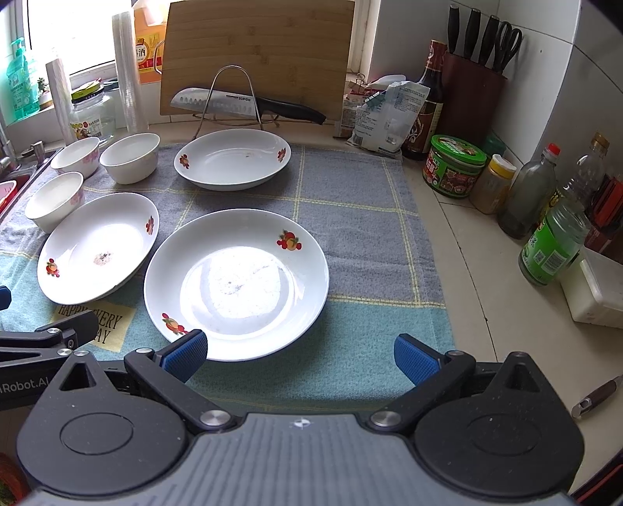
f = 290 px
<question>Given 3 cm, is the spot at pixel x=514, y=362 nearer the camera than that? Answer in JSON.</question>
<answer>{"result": false}</answer>
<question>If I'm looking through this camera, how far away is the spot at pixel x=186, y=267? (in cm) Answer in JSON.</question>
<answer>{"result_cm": 29.7}</answer>
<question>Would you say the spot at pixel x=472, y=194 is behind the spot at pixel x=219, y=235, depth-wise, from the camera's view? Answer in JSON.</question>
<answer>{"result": true}</answer>
